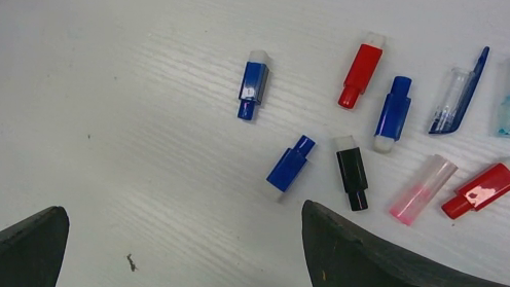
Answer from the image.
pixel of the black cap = (x=351, y=176)
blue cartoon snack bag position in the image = blue cartoon snack bag not visible
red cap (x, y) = (x=361, y=74)
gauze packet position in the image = not visible
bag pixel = bag not visible
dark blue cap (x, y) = (x=252, y=83)
